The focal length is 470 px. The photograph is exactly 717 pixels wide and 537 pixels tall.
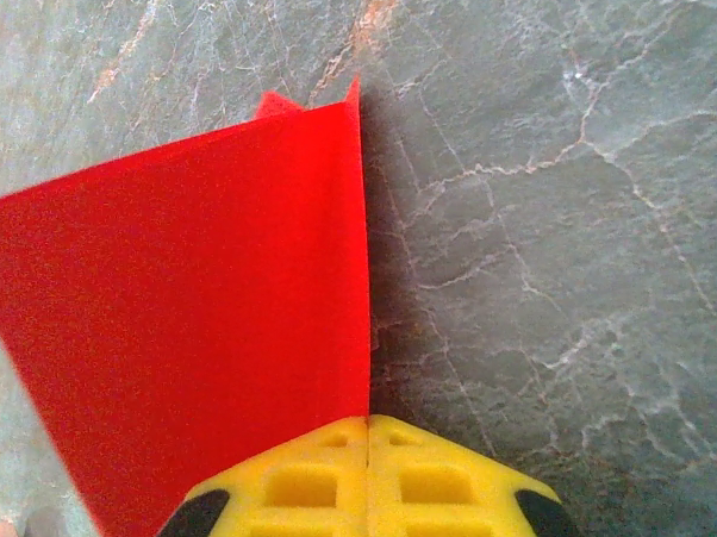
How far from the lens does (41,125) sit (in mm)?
287

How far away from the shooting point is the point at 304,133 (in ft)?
0.36

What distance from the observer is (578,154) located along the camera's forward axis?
3.04 inches

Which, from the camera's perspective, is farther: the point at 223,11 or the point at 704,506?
the point at 223,11

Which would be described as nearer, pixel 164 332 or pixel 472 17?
pixel 472 17

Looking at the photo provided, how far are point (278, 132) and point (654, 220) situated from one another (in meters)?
0.08

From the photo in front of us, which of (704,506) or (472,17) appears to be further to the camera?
(472,17)

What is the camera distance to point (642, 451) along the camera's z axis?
71 millimetres

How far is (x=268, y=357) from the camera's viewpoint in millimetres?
116

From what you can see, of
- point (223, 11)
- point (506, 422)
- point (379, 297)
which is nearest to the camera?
point (506, 422)

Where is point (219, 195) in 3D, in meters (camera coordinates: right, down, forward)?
(-0.034, -0.018, 0.114)

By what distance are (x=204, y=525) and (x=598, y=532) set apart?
6.3 centimetres

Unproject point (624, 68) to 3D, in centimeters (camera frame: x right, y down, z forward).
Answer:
(4.3, -3.2, 7.2)

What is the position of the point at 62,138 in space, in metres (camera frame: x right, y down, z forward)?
(-0.164, -0.072, 0.259)

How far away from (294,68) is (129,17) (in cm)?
12.1

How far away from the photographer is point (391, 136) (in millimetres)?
104

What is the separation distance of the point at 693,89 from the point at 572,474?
0.06m

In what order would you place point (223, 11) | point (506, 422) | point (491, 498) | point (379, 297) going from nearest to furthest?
point (491, 498), point (506, 422), point (379, 297), point (223, 11)

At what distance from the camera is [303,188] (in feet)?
0.37

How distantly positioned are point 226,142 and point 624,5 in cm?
8.6

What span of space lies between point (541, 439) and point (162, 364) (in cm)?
8.8

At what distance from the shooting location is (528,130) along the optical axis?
8.3cm

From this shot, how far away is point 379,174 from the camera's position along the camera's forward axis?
107 millimetres
